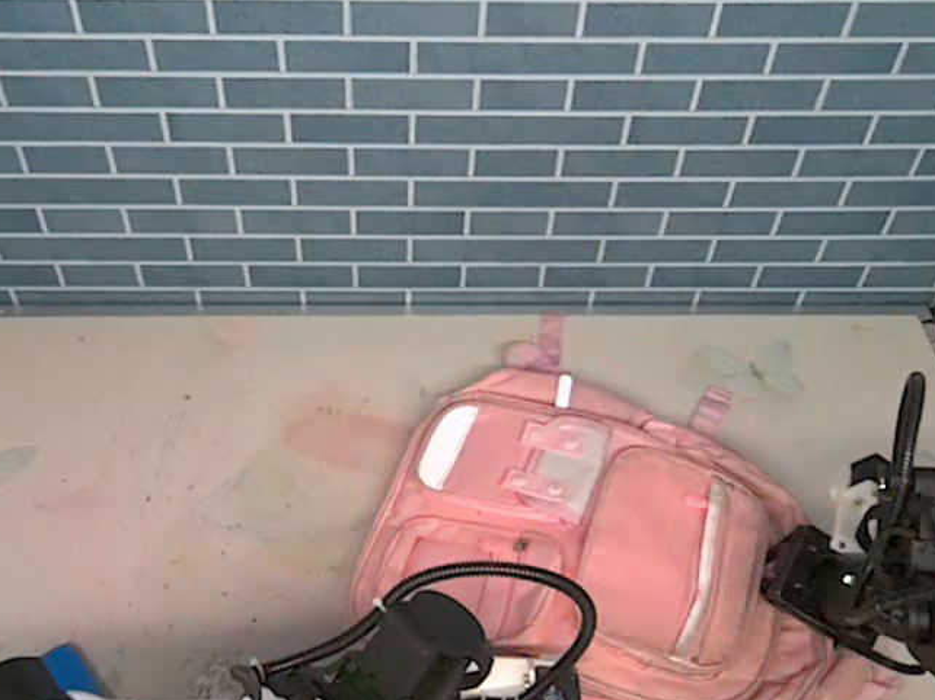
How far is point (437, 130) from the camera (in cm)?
108.0
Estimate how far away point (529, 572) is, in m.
0.684
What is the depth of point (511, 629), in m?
0.899
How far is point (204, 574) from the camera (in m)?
1.022
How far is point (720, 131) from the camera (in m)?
1.087
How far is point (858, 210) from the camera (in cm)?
117.0
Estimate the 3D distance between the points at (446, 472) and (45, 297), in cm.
56.3
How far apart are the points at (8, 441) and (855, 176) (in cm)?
93.9
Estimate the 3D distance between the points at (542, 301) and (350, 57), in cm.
38.2
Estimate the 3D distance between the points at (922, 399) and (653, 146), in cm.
44.0
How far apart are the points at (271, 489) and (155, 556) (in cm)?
13.1
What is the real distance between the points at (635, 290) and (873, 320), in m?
0.278
